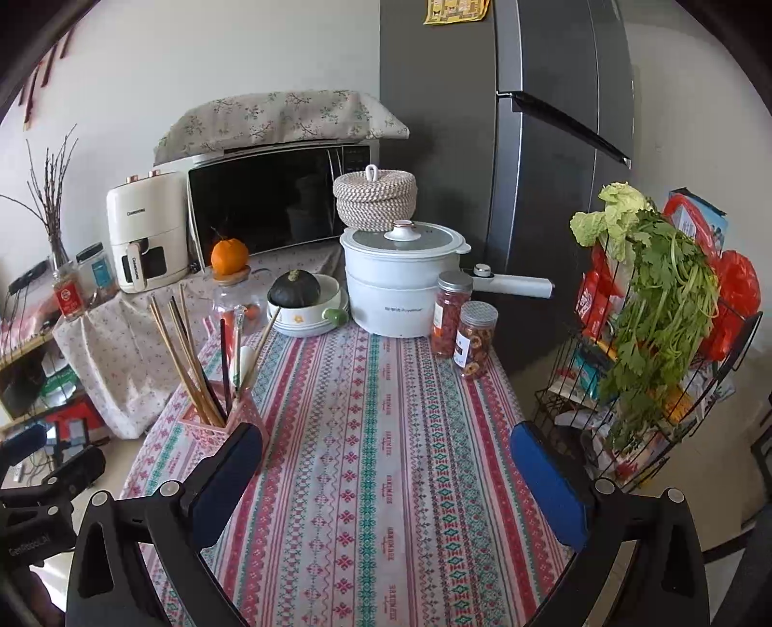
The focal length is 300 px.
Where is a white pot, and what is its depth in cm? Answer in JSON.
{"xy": [392, 270], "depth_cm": 47.2}
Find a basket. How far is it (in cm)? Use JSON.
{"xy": [374, 197], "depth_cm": 48.6}
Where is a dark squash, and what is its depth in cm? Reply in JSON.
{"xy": [296, 288], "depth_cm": 53.9}
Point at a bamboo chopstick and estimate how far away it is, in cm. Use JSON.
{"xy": [194, 395], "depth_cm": 29.6}
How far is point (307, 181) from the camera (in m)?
0.617
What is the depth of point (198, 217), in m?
0.522
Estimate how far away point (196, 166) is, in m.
0.464
